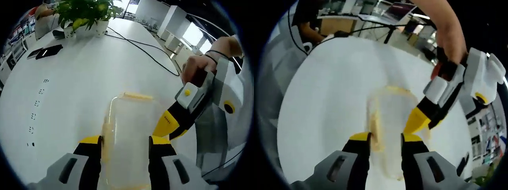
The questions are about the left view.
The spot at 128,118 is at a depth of 210 mm.
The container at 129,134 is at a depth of 189 mm.
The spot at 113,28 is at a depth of 524 mm.
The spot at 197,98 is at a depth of 76 mm.
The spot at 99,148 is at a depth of 82 mm.
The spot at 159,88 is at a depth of 292 mm.
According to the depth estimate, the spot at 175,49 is 2563 mm from the camera.
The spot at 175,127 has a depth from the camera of 96 mm.
